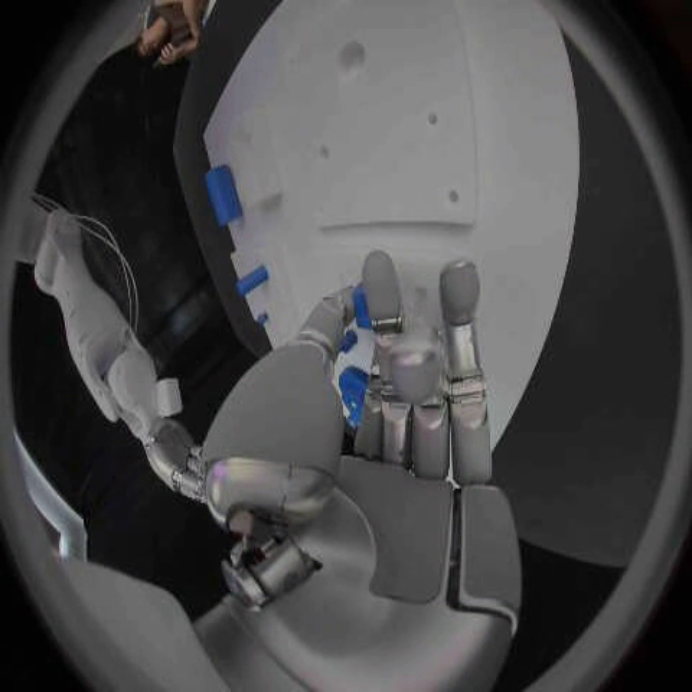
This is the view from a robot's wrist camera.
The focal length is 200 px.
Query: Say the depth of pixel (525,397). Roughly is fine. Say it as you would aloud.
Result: ten centimetres
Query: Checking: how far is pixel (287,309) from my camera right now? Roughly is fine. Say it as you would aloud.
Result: twenty-two centimetres
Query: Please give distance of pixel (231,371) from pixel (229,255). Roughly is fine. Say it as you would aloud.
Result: ninety-six centimetres
